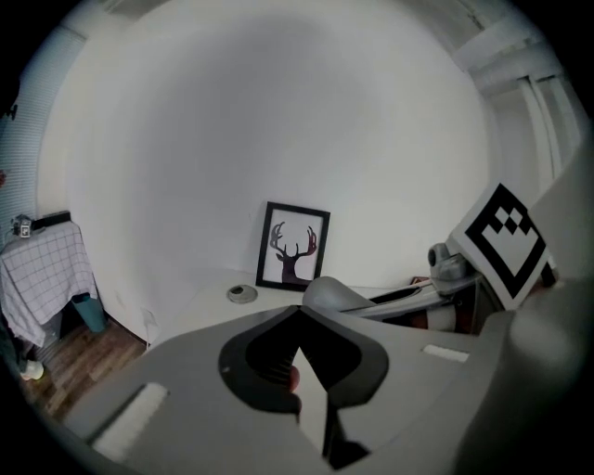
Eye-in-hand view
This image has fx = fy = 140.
1. which one is more distant pixel (417, 310) or pixel (232, 122)
pixel (232, 122)
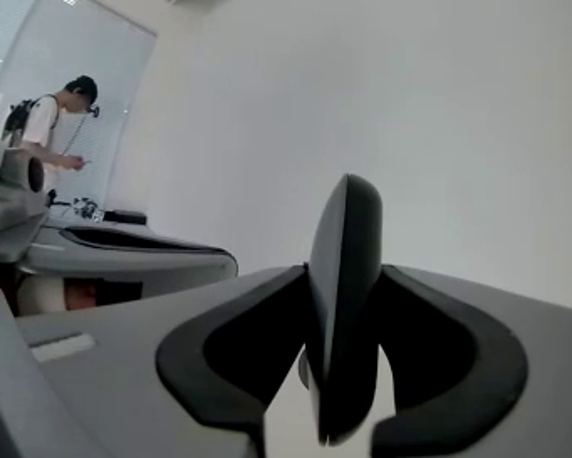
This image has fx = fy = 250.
2. which one is more distant pixel (398, 15) or pixel (445, 62)
pixel (398, 15)
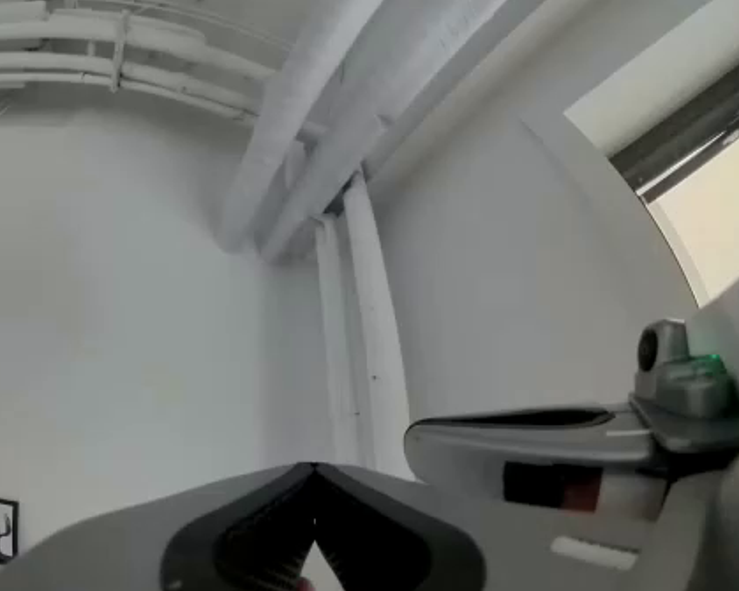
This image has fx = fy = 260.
3. which one is more distant pixel (189, 244) or pixel (221, 396)
pixel (189, 244)
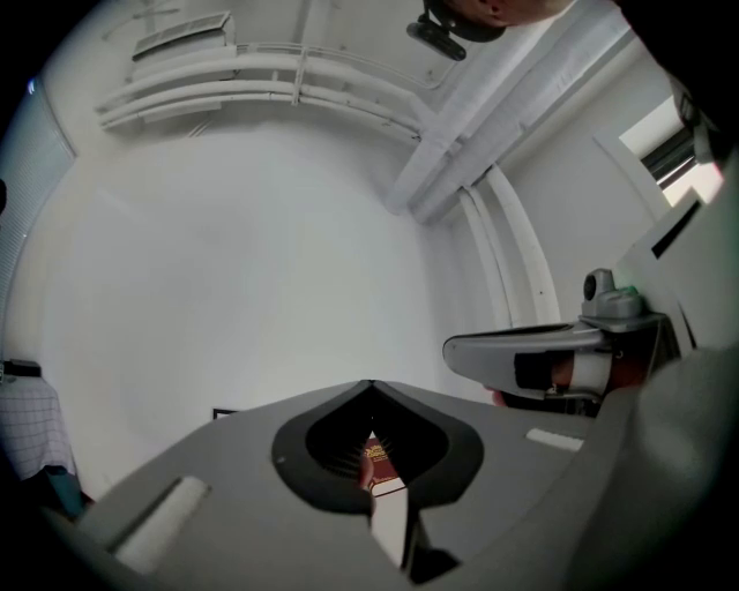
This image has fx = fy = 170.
4. which one is more distant pixel (336, 161) or pixel (449, 163)
pixel (336, 161)
